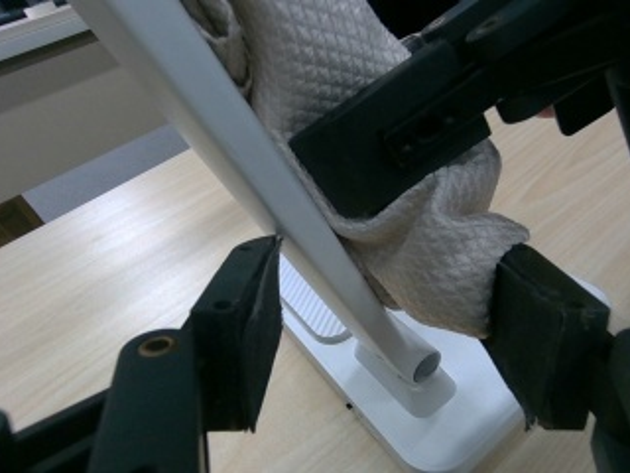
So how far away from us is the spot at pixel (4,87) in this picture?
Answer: 1.286 m
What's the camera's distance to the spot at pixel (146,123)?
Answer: 1.535 m
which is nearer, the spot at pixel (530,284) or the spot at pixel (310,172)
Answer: the spot at pixel (530,284)
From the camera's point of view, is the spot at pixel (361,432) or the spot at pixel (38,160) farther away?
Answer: the spot at pixel (38,160)
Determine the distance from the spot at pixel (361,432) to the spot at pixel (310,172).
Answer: 0.134 m
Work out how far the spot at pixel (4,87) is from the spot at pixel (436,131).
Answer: 1.558 m
